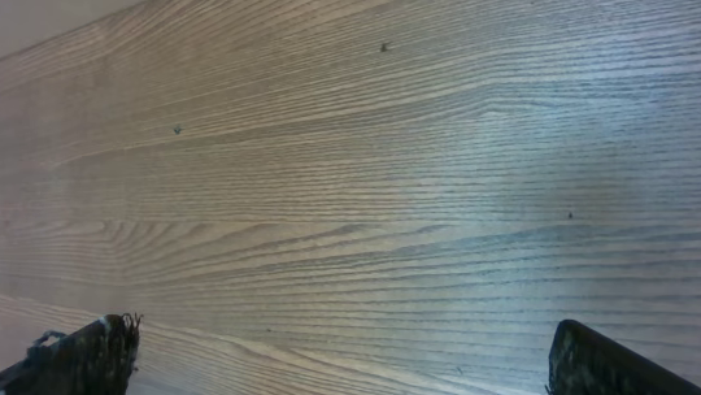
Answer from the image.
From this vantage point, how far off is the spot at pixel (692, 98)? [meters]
Roughly 0.245 meters.
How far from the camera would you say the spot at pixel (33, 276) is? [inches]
That's 25.4 inches.
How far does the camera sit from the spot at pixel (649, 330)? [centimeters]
That's 26.6 centimeters.
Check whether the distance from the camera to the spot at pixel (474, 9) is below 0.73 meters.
yes
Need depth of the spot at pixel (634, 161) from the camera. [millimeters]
Estimated at 262 millimeters.
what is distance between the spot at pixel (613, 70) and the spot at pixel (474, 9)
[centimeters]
It comes to 10.2 centimeters.
